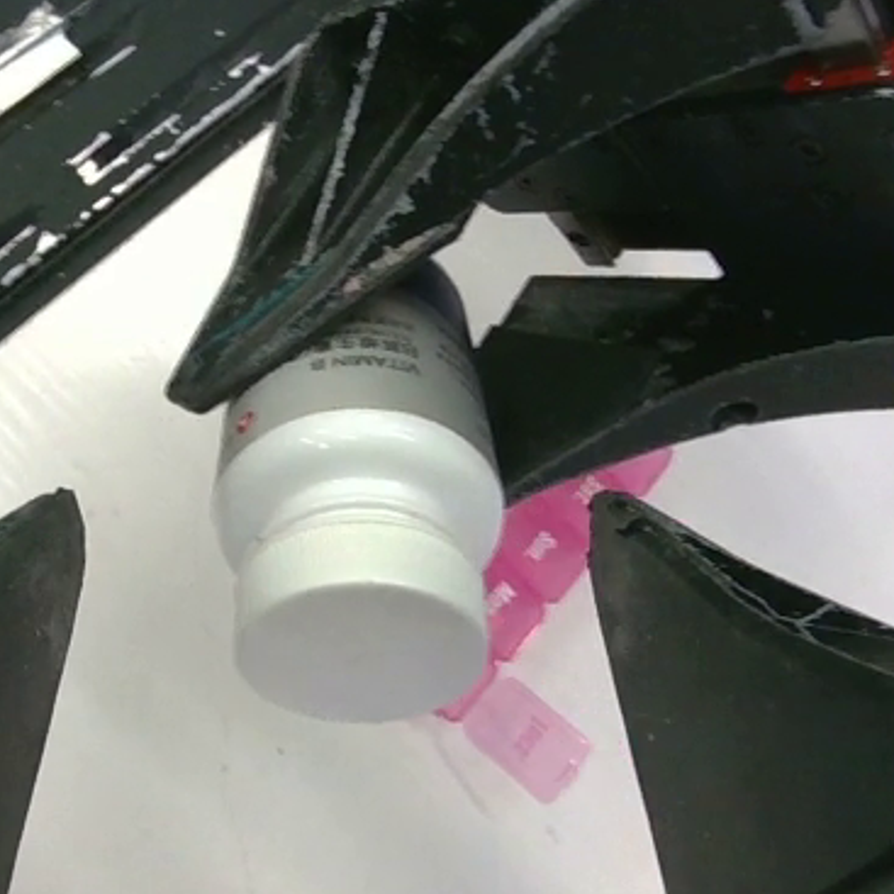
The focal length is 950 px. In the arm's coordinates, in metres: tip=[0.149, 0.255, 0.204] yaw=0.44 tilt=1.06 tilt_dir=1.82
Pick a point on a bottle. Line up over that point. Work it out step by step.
Bottle: pixel (359, 488)
Spot straight below the gripper: (334, 512)
Gap right in the image ≈ 0.002 m
Gap up in the image ≈ 0.004 m
Image right, in the arm's axes = (cos(yaw), sin(yaw)) = (cos(0.44), sin(0.44)) = (0.905, 0.426)
Image up, in the arm's axes = (-sin(yaw), cos(yaw)) = (-0.426, 0.905)
Move = gap right * image right + gap up * image up = 0.002 * (0.905, 0.426) + 0.004 * (-0.426, 0.905) = (0.000, 0.004) m
Target = tip + move = (0.149, 0.255) + (0.000, 0.004) = (0.149, 0.259) m
Distance to move = sqrt(0.000^2 + 0.004^2) = 0.004 m
Lined up before moving (within 0.02 m)? 0.004 < 0.02, so yes
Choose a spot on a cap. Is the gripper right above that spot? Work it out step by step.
Cap: pixel (359, 607)
Spot straight below the gripper: (334, 512)
Gap right in the image ≈ -0.001 m
Gap up in the image ≈ -0.013 m
Image right, in the arm's axes = (cos(yaw), sin(yaw)) = (cos(0.44), sin(0.44)) = (0.905, 0.426)
Image up, in the arm's axes = (-sin(yaw), cos(yaw)) = (-0.426, 0.905)
Move = gap right * image right + gap up * image up = -0.001 * (0.905, 0.426) + (-0.013) * (-0.426, 0.905) = (0.005, -0.012) m
Target = tip + move = (0.149, 0.255) + (0.005, -0.012) = (0.154, 0.243) m
Distance to move = sqrt(0.005^2 + (-0.012)^2) = 0.013 m
Lined up (within 0.02 m)? 0.013 < 0.02, so yes
